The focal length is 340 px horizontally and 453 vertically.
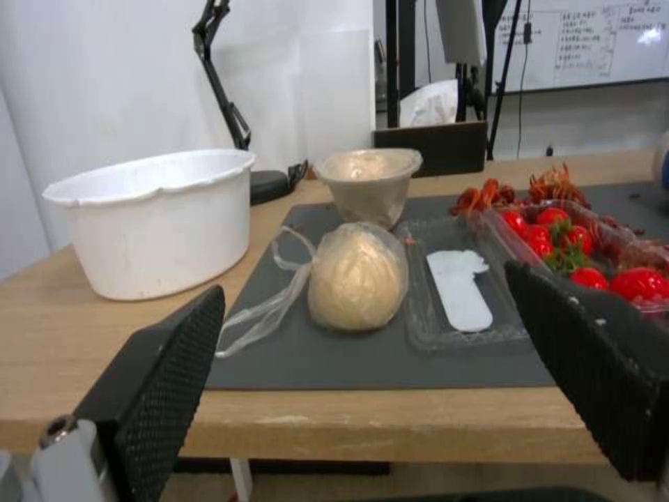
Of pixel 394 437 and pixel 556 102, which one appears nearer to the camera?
pixel 394 437

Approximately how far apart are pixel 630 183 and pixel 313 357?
1.901 ft

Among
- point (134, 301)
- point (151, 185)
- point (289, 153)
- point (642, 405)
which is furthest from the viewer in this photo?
point (289, 153)

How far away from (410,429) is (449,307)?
4.52 inches

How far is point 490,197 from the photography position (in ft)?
1.48

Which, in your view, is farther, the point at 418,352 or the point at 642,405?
the point at 418,352

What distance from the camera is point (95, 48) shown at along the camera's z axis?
797 mm

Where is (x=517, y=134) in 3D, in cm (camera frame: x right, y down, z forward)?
(143.9, -70.9, 261.5)

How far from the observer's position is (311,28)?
75.2 centimetres

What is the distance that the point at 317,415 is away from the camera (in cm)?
21.6

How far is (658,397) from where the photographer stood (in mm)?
64

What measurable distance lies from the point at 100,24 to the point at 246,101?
36.1 centimetres

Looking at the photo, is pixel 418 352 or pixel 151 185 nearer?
pixel 418 352

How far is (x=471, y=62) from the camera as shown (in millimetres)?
1259

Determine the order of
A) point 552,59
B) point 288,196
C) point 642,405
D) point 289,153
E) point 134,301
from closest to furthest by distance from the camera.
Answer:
1. point 642,405
2. point 134,301
3. point 288,196
4. point 289,153
5. point 552,59

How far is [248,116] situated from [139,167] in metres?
0.37

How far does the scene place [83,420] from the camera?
0.07m

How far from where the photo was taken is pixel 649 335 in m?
0.07

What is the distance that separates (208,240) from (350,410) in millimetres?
231

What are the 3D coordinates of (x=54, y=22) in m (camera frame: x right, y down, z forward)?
(-0.649, -0.411, 0.787)

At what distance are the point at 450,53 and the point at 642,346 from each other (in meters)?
1.63

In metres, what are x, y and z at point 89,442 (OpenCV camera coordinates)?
(-0.045, 0.026, 0.063)

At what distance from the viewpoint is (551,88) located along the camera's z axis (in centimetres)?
231.2
